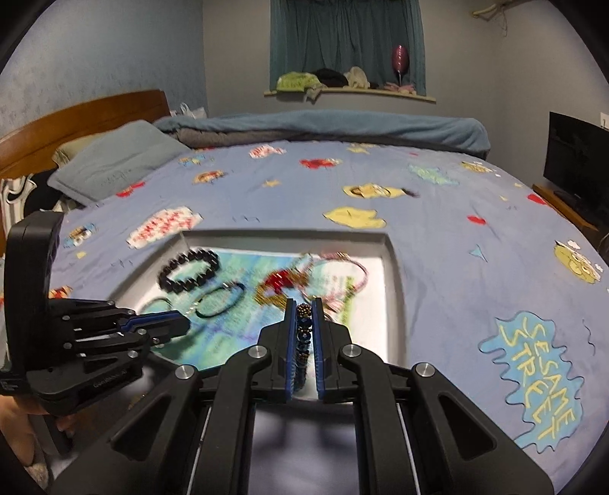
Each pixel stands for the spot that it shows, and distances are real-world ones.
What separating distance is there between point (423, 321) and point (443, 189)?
0.406m

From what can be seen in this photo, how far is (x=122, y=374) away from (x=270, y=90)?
238.3 cm

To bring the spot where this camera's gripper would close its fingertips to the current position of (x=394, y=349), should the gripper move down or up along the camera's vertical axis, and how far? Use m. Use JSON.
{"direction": "down", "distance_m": 0.039}

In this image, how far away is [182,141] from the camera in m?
1.095

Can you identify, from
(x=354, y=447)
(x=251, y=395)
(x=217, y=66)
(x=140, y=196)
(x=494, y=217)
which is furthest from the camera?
(x=217, y=66)

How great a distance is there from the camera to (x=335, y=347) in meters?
0.081

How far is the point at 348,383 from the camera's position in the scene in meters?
0.064

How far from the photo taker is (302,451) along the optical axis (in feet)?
0.357

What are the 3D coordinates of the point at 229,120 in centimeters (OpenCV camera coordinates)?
(-38.7, -69.9, 108.5)

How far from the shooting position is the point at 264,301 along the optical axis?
0.235m

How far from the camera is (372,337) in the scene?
7.20 inches

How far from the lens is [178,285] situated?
252 millimetres

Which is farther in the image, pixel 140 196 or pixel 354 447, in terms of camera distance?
pixel 140 196

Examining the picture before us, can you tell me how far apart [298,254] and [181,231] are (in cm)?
18.4

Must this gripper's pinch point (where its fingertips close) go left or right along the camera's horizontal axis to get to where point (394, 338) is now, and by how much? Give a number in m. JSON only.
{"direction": "right", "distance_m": 0.072}

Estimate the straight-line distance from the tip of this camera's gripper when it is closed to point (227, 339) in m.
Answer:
0.107

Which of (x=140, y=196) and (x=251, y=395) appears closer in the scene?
(x=251, y=395)

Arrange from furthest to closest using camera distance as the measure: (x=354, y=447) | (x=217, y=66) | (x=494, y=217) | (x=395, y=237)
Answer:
(x=217, y=66), (x=494, y=217), (x=395, y=237), (x=354, y=447)

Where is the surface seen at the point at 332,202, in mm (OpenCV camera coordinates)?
(57, -87, 426)

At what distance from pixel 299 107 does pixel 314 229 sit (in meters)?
2.122

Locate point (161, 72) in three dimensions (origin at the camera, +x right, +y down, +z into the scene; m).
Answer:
(-1.147, -1.459, 1.244)

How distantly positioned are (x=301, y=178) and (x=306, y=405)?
1.714 feet

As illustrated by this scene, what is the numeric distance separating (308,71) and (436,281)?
2.739 m

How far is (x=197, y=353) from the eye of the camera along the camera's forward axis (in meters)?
0.182

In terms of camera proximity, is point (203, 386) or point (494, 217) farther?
point (494, 217)

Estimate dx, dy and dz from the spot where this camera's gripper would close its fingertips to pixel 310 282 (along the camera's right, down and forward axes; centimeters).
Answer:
(0.9, -0.1, 12.3)

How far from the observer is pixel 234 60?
1.698m
